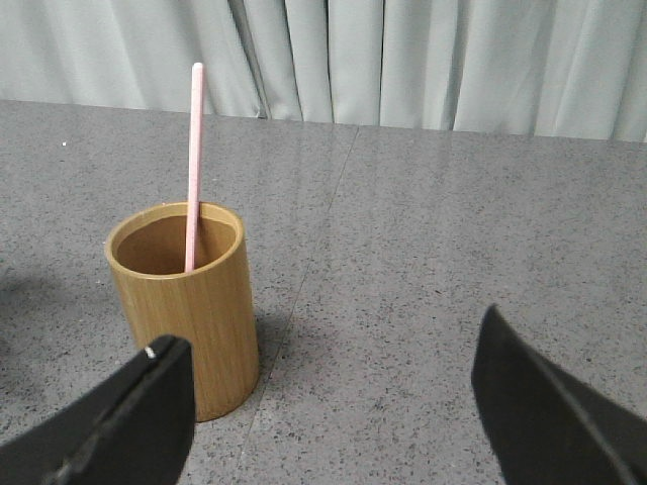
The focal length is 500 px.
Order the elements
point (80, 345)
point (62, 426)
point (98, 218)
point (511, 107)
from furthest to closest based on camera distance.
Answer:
point (511, 107), point (98, 218), point (80, 345), point (62, 426)

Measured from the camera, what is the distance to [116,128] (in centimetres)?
75.9

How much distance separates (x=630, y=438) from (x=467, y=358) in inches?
13.15

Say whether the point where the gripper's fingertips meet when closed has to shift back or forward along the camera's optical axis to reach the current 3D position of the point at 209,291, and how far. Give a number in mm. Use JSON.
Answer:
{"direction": "forward", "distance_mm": 171}

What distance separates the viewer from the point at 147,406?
9.1 centimetres

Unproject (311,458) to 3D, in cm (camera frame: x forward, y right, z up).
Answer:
(32.3, -0.5, -14.7)

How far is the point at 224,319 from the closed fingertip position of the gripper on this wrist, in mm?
200

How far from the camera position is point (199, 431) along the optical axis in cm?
34.0

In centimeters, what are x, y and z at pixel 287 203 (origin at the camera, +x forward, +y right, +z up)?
(57.8, -3.8, 3.2)

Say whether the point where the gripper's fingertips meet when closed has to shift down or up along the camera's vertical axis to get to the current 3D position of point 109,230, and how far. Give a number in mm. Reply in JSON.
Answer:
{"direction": "up", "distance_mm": 32}

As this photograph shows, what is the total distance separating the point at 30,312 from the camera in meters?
0.436

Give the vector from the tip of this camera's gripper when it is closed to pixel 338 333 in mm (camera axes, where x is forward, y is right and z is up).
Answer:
(294, 12, -53)

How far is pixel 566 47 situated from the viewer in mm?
649

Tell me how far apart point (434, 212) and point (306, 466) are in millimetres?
322

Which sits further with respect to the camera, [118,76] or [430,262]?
[118,76]

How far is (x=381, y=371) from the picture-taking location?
379mm

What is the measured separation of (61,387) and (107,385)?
1.086ft

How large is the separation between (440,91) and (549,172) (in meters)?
0.191

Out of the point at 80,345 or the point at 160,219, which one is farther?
the point at 80,345

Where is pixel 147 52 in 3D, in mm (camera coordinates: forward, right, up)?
(764, -264, 272)

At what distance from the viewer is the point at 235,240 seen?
1.047 feet

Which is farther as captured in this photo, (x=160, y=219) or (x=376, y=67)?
(x=376, y=67)

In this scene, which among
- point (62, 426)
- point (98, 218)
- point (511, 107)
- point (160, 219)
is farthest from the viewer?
point (511, 107)

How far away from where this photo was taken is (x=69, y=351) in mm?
399

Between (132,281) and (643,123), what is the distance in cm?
69.8

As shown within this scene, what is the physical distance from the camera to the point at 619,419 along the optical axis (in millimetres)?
75

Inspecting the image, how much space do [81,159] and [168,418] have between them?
66.2 centimetres
